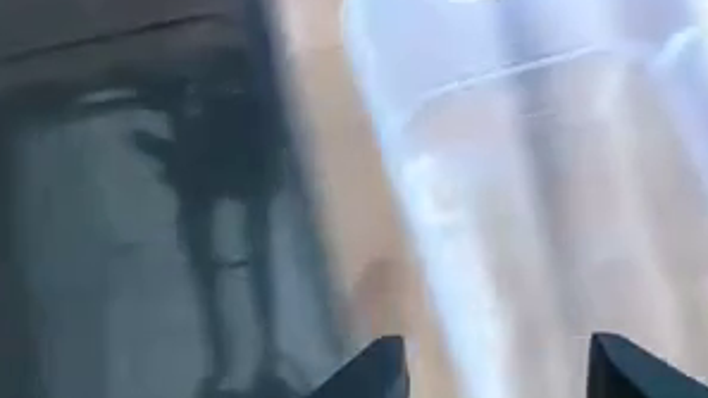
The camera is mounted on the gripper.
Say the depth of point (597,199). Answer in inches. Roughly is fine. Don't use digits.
Twelve inches.
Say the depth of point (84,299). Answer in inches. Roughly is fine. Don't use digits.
Eleven inches.
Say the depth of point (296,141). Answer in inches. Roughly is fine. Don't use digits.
Twelve inches.
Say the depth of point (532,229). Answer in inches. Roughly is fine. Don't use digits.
Eleven inches.
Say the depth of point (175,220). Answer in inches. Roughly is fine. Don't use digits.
Twelve inches.
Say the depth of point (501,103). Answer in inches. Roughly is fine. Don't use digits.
Twelve inches.
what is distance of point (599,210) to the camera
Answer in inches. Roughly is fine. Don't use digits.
Eleven inches.
